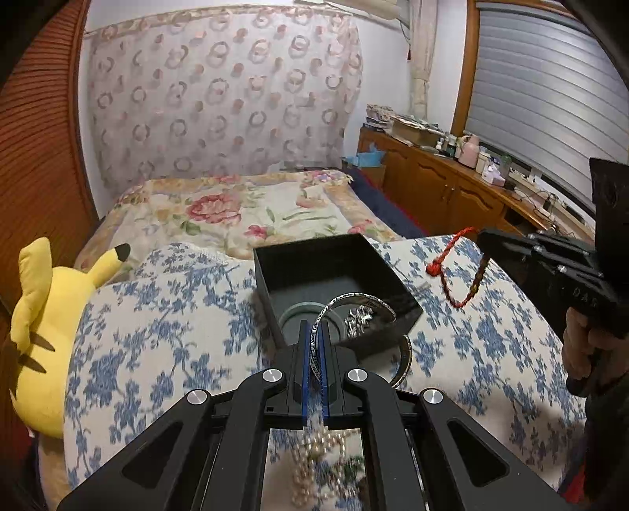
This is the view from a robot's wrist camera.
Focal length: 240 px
i need the depth for the blue floral cloth at (157, 334)
Reply in plain English.
It's roughly 211 mm from the lens.

what depth is pixel (170, 192) at
Reply in plain English.
About 1033 mm from the camera.

How far are the blue floral cloth at (157, 334) and the open black box at (311, 256) from each other? Reply in plain English.
approx 193 mm

Along the viewing direction, how far away is the wooden sideboard at (452, 189)? Reply in plain English.
1274 mm or so.

Estimate depth: the open black box at (311, 256). Reply in plain English.
Estimated at 274 mm.

If you measured straight from the wooden sideboard at (452, 189) to pixel (285, 67) with a ruler, what would you get? Reply in plain English.
roughly 1540 mm

